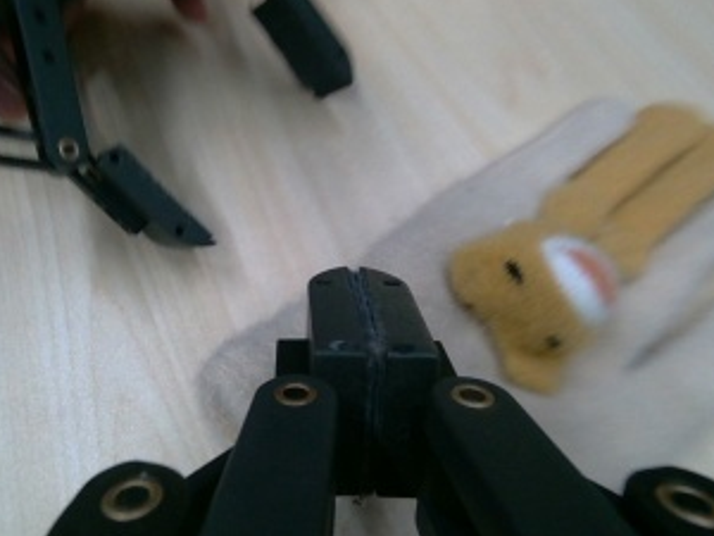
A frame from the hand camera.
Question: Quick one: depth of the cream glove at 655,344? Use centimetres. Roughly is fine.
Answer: 17

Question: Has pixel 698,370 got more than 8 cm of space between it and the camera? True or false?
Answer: true

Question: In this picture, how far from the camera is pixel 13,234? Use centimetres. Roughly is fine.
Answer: 17

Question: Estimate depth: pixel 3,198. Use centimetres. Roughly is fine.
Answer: 17

